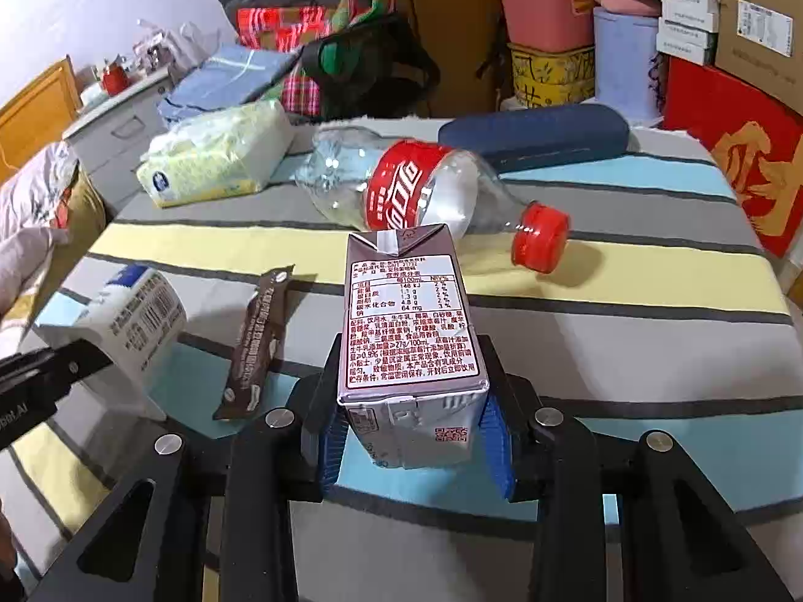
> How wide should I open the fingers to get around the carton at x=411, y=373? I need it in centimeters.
It's about 3.5 centimeters across.
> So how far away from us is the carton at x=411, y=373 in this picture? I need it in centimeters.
Looks like 8.8 centimeters.
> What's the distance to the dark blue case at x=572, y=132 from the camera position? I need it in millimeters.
241 millimeters or so.
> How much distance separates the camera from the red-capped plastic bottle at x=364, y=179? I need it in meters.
Roughly 0.181 meters from the viewpoint.
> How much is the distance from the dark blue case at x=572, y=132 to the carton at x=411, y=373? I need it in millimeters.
Best guess: 223 millimeters.
